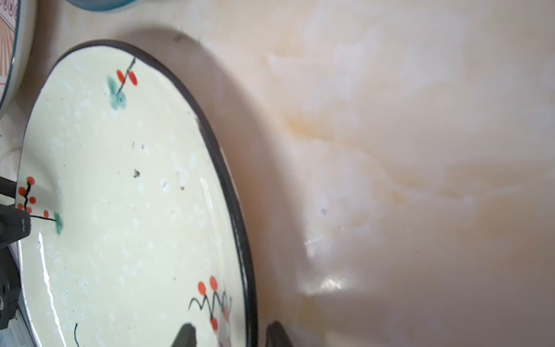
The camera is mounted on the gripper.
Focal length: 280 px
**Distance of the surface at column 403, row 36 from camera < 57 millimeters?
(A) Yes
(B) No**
B

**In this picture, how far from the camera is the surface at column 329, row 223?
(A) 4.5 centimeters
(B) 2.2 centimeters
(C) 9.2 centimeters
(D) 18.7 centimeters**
C

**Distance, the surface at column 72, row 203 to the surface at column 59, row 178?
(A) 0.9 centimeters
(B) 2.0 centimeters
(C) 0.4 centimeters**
B

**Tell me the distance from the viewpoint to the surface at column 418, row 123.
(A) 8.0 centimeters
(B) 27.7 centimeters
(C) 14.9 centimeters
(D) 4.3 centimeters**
A

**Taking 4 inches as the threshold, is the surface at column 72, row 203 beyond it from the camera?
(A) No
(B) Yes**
B

